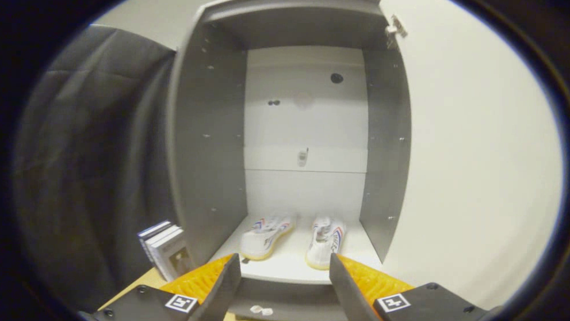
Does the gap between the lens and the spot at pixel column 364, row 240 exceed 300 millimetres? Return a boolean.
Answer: True
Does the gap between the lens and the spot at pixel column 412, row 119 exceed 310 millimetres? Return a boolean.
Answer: False
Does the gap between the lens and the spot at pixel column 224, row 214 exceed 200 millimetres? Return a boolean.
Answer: True
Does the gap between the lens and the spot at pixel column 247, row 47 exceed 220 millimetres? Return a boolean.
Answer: True
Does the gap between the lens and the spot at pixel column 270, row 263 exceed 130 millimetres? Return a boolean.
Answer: True
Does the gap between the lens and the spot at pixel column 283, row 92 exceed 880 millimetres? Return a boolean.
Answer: False
